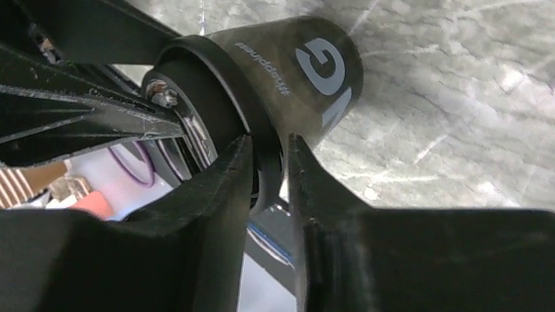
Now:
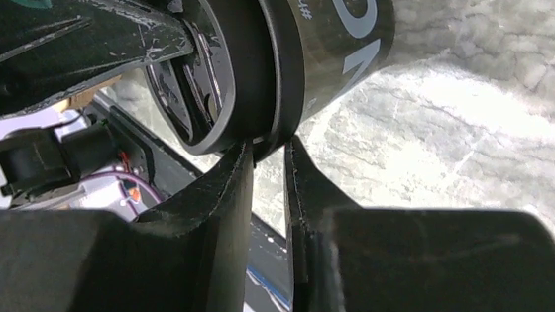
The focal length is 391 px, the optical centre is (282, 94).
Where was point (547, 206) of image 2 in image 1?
[503, 185]
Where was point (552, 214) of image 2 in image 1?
[506, 191]
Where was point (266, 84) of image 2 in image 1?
moved
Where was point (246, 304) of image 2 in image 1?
hidden
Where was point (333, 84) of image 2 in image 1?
moved
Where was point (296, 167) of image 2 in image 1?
on the gripper
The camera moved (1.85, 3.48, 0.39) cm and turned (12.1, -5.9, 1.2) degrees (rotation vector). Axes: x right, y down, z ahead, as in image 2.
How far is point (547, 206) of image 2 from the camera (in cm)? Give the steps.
Match in image 1: (503, 185)
Lens distortion: small
Without the rotation = (503, 185) rotated by (-12.1, 5.9, -1.2) degrees = (583, 282)
Shift in y = 282 − 206 = 76 px
Pixels from centre = 282 − 94 = 188 px
Depth = (focal length × move down − pixels from centre × move ahead) / shift = (391 × 3.48 − 188 × 0.39) / 76 = (1360.68 − 73.32) / 76 = 1287.36 / 76 = 16.9 cm
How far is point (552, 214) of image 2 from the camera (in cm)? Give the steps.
Match in image 1: (506, 191)
Lens distortion: small
Without the rotation = (506, 191) rotated by (-12.1, 5.9, -1.2) degrees = (588, 290)
Shift in y = 290 − 214 = 76 px
Pixels from centre = 290 − 94 = 196 px
Depth = (focal length × move down − pixels from centre × move ahead) / shift = (391 × 3.48 − 196 × 0.39) / 76 = (1360.68 − 76.44) / 76 = 1284.24 / 76 = 16.9 cm
